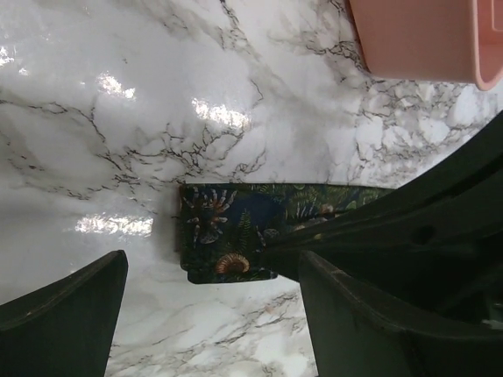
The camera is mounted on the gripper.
- Are my finger tips less than 10 centimetres off from the fabric located at <229, 221>? Yes or no?
- Yes
- Would the pink tray located at <426, 39> remain out ahead of the end effector after it moves 23 centimetres forward? Yes or no?
- No
- How far to the left or right of where the gripper is pointing is the pink tray located at <426, 39>? Write numbers in words.
- Right fourteen centimetres
